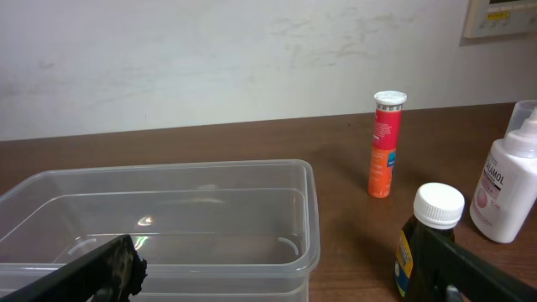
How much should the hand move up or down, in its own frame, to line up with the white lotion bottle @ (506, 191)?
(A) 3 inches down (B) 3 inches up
A
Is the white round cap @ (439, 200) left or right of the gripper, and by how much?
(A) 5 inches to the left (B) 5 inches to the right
B
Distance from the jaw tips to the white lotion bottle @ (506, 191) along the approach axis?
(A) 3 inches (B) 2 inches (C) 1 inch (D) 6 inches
D
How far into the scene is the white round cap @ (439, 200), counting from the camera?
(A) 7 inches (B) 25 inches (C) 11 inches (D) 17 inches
A
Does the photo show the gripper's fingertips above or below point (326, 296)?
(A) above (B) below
A
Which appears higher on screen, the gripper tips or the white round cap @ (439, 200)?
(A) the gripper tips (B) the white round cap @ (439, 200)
B
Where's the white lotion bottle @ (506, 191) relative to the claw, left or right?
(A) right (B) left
A
